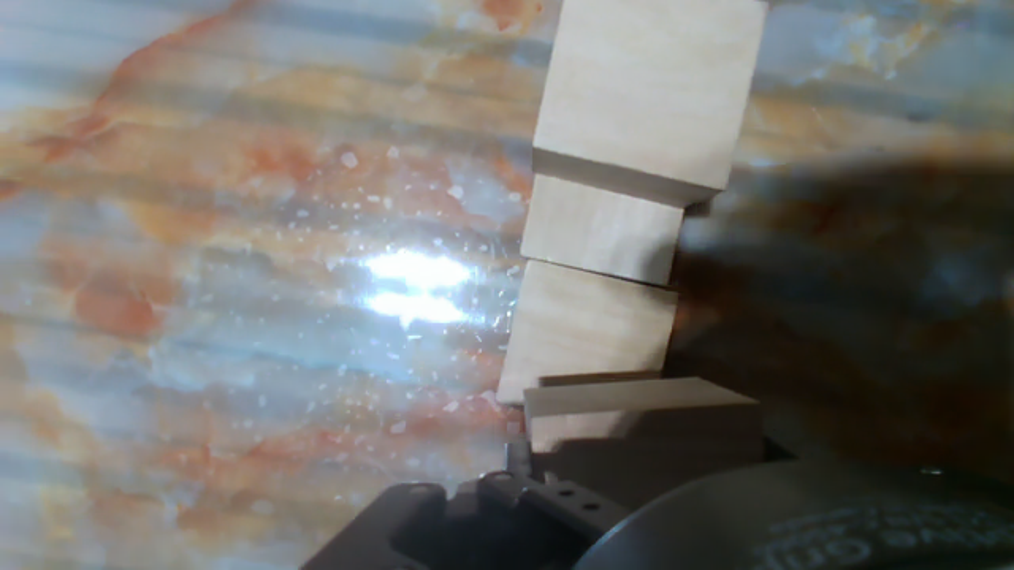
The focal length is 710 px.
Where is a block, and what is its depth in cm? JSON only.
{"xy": [596, 230], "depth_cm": 27.6}
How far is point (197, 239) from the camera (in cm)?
33.5
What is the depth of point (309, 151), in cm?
33.4
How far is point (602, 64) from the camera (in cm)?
21.7
